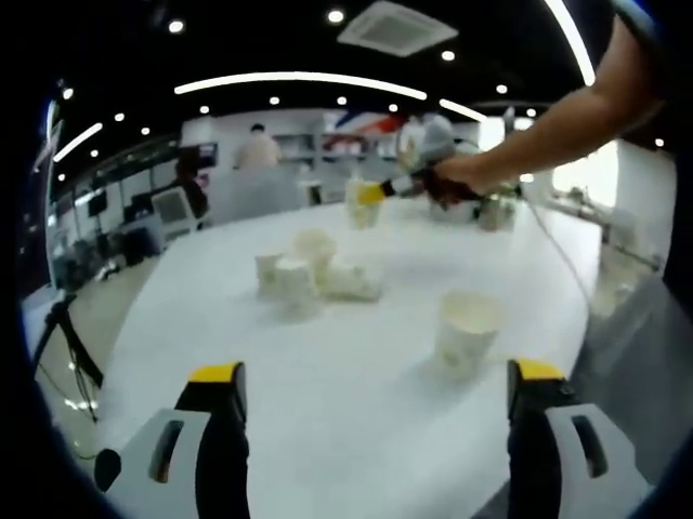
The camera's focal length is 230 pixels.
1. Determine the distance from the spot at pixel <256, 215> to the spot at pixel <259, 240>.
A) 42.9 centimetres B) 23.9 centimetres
A
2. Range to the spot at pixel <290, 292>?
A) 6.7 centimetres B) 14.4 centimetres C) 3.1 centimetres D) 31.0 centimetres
D
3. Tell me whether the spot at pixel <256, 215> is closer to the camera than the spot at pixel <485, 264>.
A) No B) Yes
A
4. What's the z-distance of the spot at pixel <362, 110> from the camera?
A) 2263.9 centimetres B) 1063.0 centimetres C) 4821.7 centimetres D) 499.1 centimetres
D
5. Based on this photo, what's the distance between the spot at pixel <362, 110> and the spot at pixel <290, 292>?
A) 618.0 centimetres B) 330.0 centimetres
A
